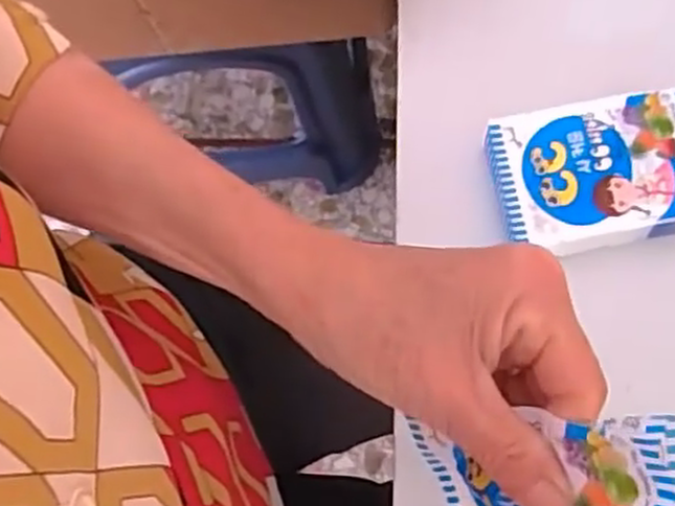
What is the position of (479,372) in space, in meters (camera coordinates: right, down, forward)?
(0.045, 0.038, 0.249)

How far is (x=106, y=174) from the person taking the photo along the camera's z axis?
0.991 feet

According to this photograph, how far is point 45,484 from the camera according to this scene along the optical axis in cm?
23.9

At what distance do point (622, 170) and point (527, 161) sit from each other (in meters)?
0.047

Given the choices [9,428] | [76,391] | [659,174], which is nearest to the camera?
[9,428]

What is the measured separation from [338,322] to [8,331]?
9.9cm

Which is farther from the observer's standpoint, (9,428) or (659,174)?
(659,174)

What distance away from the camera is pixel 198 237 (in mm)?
286

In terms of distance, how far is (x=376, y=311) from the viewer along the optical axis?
251mm

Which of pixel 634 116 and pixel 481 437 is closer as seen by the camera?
pixel 481 437

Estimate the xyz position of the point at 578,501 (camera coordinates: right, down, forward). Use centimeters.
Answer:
(7.4, 7.6, 24.1)

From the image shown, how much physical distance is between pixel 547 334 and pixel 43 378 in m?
0.157

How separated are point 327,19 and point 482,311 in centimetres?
47.5

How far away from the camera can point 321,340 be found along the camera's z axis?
0.265m

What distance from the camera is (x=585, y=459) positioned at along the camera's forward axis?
9.27 inches

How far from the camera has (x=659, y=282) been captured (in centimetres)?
39.3

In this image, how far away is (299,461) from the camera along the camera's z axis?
22.95 inches

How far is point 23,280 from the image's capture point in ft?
0.811

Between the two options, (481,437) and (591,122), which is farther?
(591,122)

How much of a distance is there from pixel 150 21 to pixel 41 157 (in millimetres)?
384

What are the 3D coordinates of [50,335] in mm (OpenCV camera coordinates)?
(-89, 26, 254)

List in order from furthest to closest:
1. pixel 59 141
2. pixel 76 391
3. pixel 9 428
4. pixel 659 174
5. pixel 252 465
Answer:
1. pixel 252 465
2. pixel 659 174
3. pixel 59 141
4. pixel 76 391
5. pixel 9 428

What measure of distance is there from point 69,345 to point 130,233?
65 mm
